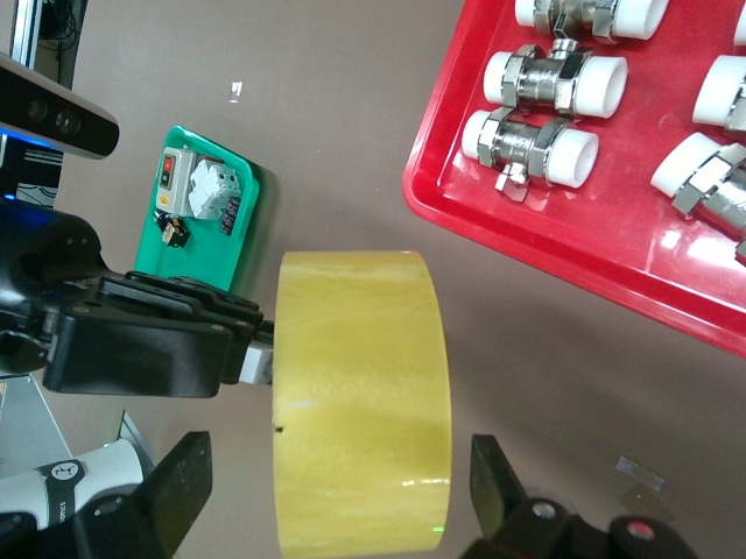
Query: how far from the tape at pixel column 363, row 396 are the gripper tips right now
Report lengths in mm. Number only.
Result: 49
